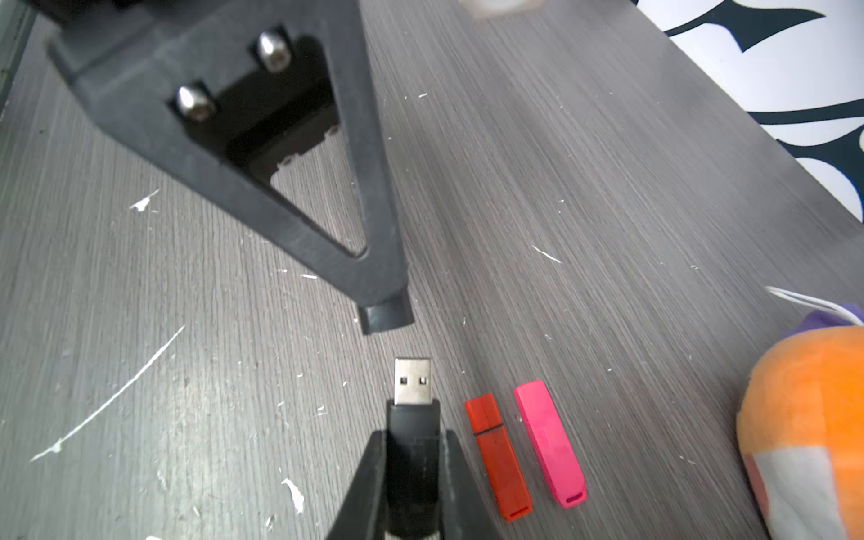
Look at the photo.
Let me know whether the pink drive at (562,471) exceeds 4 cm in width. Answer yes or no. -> No
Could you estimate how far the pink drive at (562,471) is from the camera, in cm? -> Around 15.9 cm.
